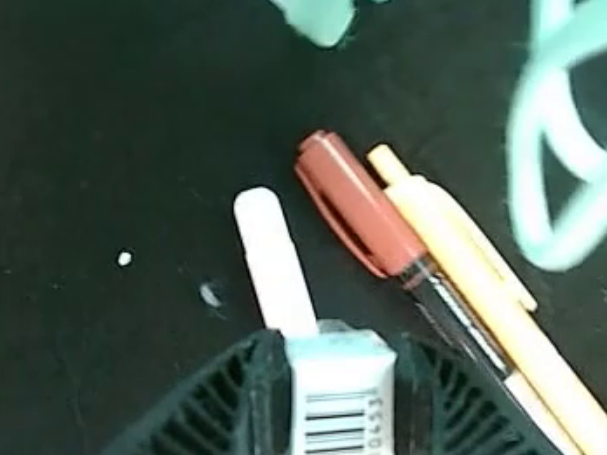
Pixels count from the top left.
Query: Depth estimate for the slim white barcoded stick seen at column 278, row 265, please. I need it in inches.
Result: 8.4 inches, roughly.
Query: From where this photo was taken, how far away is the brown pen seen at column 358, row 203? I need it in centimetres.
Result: The depth is 21.2 centimetres.
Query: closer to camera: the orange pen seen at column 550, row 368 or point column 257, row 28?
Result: The closer one is the orange pen seen at column 550, row 368.
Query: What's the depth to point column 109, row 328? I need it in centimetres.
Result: It's roughly 23.1 centimetres from the lens.
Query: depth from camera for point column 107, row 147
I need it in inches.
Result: About 9.3 inches from the camera.
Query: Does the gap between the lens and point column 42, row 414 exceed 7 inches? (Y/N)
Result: Y
